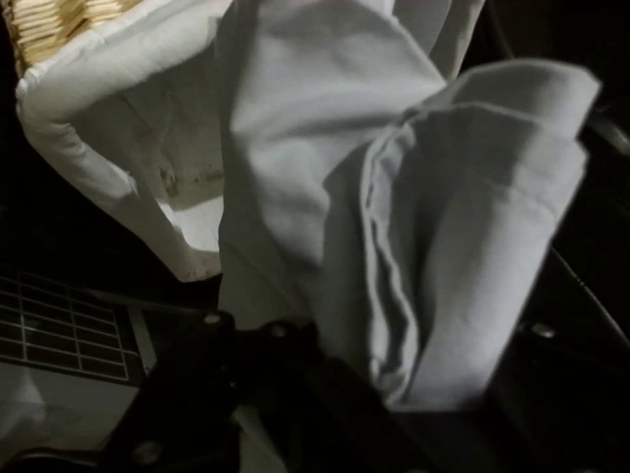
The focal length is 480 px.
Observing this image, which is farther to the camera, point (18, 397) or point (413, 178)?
point (18, 397)

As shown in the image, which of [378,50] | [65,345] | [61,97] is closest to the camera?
[378,50]

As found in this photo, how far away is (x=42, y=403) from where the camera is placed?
556mm

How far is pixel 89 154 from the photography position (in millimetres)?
287

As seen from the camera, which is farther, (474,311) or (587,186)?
(587,186)

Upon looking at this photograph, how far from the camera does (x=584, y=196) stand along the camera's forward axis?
1.750 ft

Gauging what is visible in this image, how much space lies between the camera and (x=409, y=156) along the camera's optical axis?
0.422 ft

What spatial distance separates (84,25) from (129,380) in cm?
56.3

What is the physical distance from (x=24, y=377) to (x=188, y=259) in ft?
0.914

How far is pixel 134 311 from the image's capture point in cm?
83.0

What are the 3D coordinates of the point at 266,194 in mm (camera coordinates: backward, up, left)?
(-138, 12, 14)

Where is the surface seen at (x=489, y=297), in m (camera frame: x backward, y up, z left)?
(-0.112, -0.014, -0.040)

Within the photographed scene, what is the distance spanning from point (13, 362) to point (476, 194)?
609 millimetres

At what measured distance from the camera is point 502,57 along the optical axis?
561mm

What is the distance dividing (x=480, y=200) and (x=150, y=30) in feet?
0.685

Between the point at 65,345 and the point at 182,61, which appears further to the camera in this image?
the point at 65,345

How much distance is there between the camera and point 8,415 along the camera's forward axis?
52.4cm

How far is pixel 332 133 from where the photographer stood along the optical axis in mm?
142

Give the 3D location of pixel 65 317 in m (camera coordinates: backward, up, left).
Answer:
(-0.676, -0.115, 0.354)

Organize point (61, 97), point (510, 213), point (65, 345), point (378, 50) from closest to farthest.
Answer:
point (510, 213), point (378, 50), point (61, 97), point (65, 345)

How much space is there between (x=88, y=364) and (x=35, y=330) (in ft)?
0.274

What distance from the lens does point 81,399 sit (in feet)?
1.983

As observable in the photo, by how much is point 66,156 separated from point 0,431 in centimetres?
41.4
